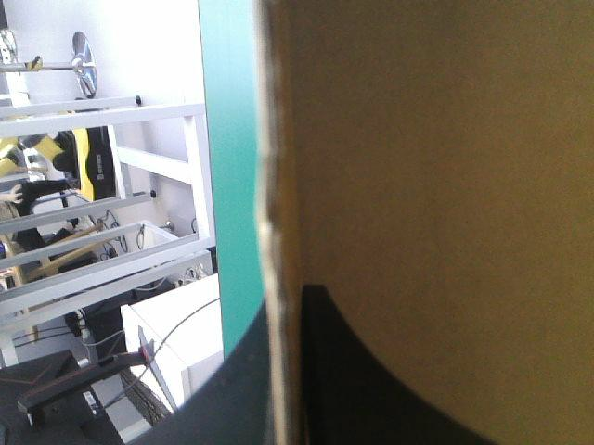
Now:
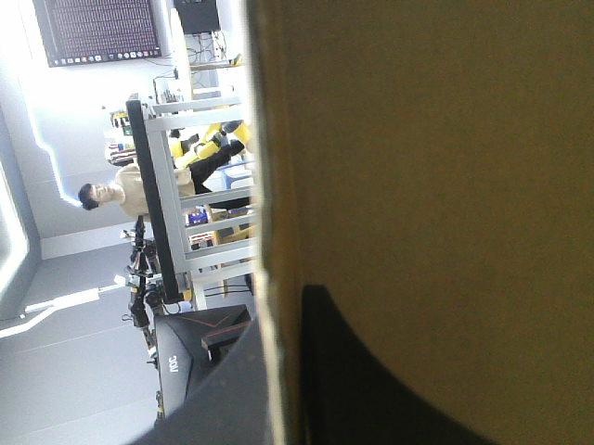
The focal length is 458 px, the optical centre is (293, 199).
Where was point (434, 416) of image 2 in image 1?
on the gripper
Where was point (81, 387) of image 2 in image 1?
out of view
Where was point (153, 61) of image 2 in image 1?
out of view
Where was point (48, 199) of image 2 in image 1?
out of view
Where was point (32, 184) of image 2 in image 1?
out of view
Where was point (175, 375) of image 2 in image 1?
out of view
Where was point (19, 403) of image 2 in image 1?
out of view
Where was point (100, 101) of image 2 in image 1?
out of view
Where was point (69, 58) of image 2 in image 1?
out of view
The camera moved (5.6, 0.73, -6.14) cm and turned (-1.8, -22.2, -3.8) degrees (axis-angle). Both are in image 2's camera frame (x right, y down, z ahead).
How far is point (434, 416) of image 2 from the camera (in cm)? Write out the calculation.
Same point in image 1: it moves with the camera, so can't triangulate
Depth: about 6.5 cm
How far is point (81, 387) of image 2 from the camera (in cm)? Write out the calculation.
Same point in image 1: out of view, so can't triangulate
Depth: about 308.6 cm
